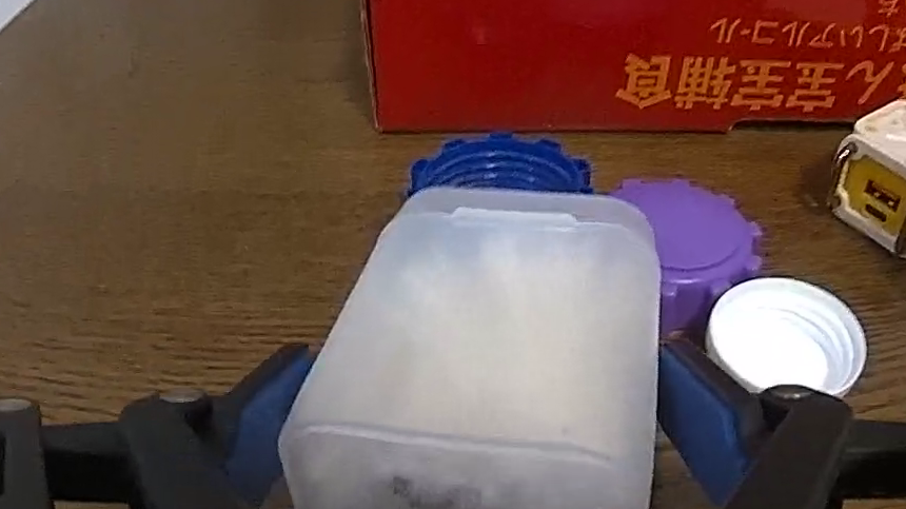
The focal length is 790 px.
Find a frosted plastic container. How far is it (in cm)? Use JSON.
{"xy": [473, 413], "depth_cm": 11.6}
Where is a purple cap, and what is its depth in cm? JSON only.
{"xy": [707, 247], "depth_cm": 20.9}
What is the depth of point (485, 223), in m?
0.168
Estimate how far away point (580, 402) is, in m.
0.119
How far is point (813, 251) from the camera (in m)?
0.234
